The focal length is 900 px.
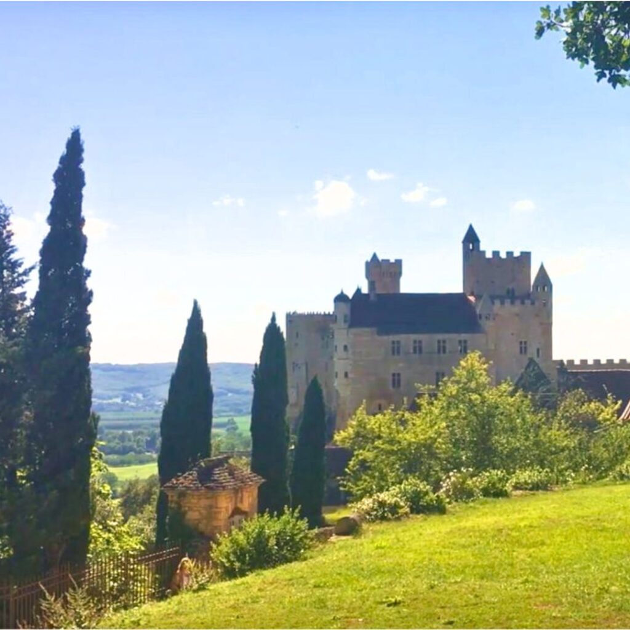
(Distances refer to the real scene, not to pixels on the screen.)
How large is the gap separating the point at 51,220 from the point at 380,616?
17.6m

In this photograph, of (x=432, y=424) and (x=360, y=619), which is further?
(x=432, y=424)

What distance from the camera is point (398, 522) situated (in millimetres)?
21938

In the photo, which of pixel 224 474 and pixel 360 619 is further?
pixel 224 474

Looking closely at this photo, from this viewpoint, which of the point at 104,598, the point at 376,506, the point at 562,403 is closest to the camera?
the point at 104,598

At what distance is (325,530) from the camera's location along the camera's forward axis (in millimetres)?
21047

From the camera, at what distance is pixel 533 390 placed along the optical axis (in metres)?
62.9

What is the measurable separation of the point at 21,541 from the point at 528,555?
41.8 ft

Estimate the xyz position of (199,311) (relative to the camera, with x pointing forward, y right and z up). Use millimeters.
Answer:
(37062, -4725, 164)

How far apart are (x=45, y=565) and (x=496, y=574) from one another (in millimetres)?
13283

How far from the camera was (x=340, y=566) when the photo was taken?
15453 millimetres

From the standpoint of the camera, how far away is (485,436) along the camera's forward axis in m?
35.1

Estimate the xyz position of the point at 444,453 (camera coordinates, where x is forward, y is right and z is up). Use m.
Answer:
(34.50, 4.94, -5.27)

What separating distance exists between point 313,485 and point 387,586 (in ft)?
88.4

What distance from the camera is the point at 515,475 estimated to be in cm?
2825

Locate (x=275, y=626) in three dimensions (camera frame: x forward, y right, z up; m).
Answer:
(11.62, -0.51, -3.99)

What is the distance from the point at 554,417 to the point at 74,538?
28067 millimetres

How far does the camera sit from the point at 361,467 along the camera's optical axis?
4559 centimetres

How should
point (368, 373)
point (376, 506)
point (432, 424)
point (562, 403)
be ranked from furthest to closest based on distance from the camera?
1. point (368, 373)
2. point (562, 403)
3. point (432, 424)
4. point (376, 506)

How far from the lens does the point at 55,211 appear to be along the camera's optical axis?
83.9 ft

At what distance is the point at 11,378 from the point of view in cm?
2478

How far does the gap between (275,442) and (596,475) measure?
42.8 ft

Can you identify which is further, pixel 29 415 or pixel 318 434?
pixel 318 434
